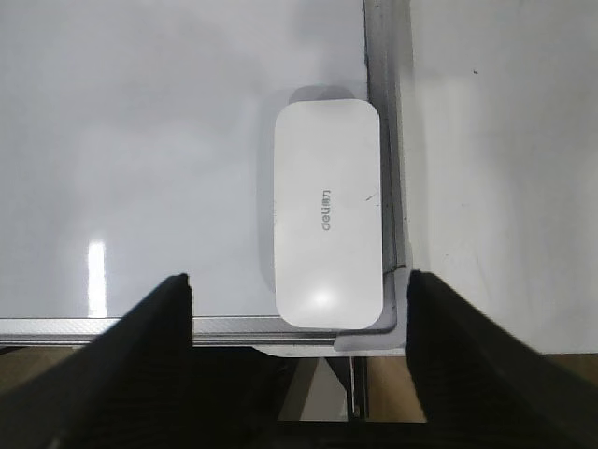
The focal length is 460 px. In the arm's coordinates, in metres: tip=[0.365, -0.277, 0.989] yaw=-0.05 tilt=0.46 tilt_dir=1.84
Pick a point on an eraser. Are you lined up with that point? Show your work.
Eraser: pixel (327, 239)
Spot straight below the gripper: (330, 253)
Offset right in the picture ≈ -0.001 m
Offset up in the picture ≈ 0.007 m
Picture right, in the arm's axes = (cos(yaw), sin(yaw)) = (cos(-0.05), sin(-0.05)) = (0.999, -0.050)
Picture up, in the arm's axes = (-sin(yaw), cos(yaw)) = (0.050, 0.999)
Move = offset right × picture right + offset up × picture up = -0.001 × (0.999, -0.050) + 0.007 × (0.050, 0.999) = (-0.001, 0.007) m
New position = tip + move = (0.365, -0.277) + (-0.001, 0.007) = (0.364, -0.270) m
Length of the move = √((-0.001)² + 0.007²) = 0.007 m
Lined up (within 0.02 m)? 0.007 < 0.02, so yes
